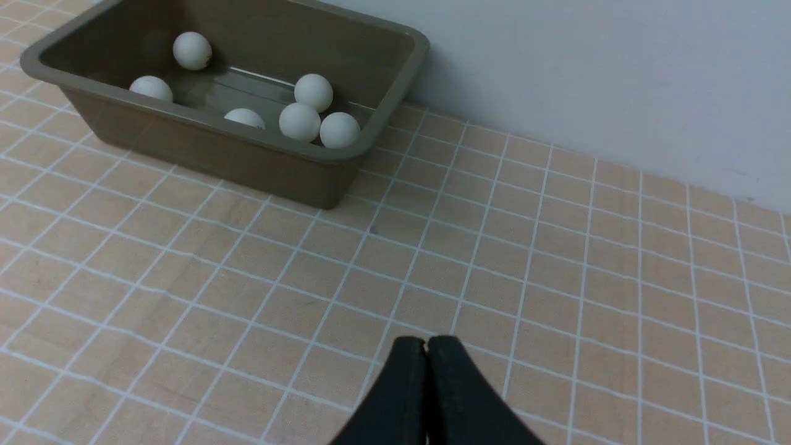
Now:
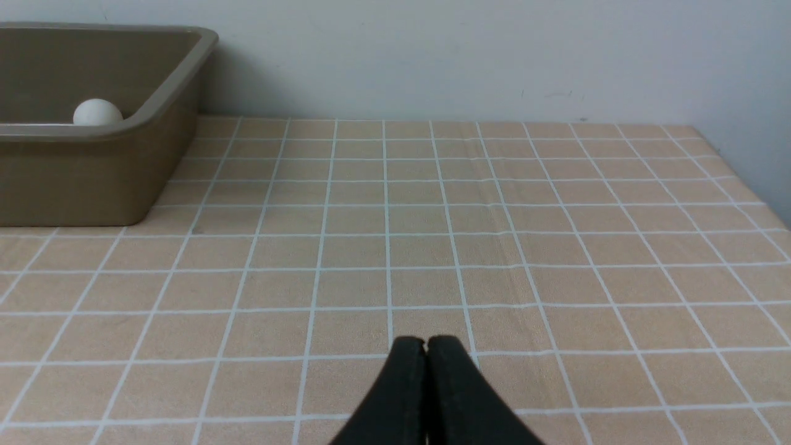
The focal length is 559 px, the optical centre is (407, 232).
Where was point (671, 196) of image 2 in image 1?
out of view
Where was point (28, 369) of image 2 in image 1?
[242, 325]
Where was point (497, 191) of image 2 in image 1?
[636, 263]
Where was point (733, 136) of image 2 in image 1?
out of view
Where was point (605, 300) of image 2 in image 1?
[698, 414]
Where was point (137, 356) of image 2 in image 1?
[317, 338]
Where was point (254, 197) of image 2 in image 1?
[423, 207]
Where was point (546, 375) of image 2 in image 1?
out of view
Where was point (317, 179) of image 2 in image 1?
[479, 202]
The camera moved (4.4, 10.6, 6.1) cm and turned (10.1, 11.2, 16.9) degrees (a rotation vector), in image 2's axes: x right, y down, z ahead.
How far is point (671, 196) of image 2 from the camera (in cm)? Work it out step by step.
Match in image 1: out of view, so can't triangulate
Estimated depth ≈ 47.5 cm
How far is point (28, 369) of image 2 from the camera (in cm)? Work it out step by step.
Match in image 1: (242, 325)
Lens distortion: small
Corrected for the turn = (242, 325) rotated by (-10.1, -11.2, -16.9) degrees = (158, 510)
Parallax in y = 510 − 369 = 141 px
Pixels from centre = 510 − 232 = 278 px
Depth = (focal length × move down − pixels from centre × move ahead) / parallax = (559 × 10.6 − 278 × 6.1) / 141 = (5925.4 − 1695.8) / 141 = 4229.6 / 141 = 30.0 cm
